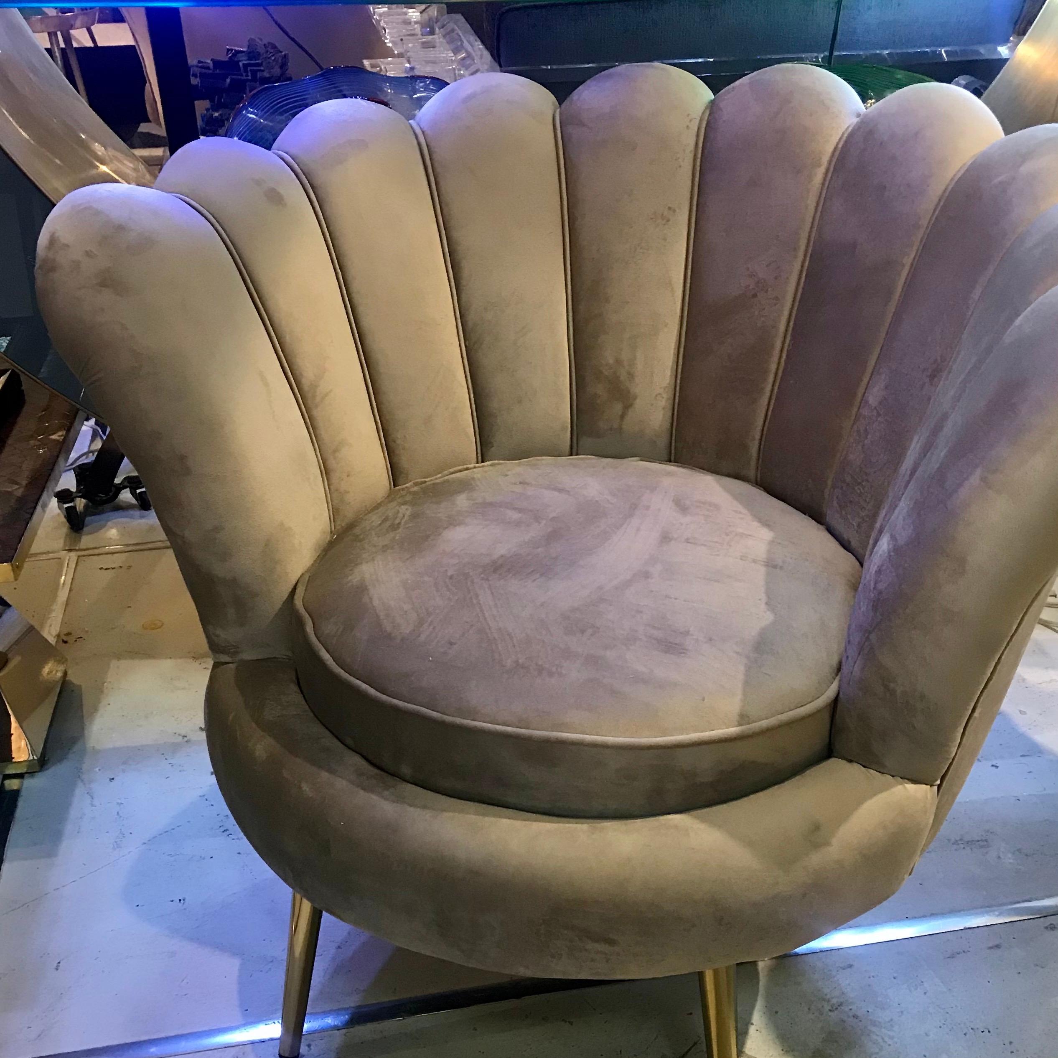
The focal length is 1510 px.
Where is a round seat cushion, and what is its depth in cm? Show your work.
Pixel: (578, 637)
Edge pixels: (299, 632), (841, 642)
Apparent size = √((841 − 299)² + (642 − 632)²) = 542 px
True size ≈ 51.7 cm
Depth = focal length × true size / apparent size = 1510 × 51.7 / 542 = 144.0 cm
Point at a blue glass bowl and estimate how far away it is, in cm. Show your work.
Pixel: (324, 87)
Edge pixels: (230, 119), (446, 82)
Apparent size = √((446 − 230)² + (119 − 82)²) = 219 px
True size ≈ 29.4 cm
Depth = focal length × true size / apparent size = 1510 × 29.4 / 219 = 202.7 cm
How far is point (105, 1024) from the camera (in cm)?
164.6
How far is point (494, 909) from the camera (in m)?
1.37
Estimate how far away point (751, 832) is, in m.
1.37
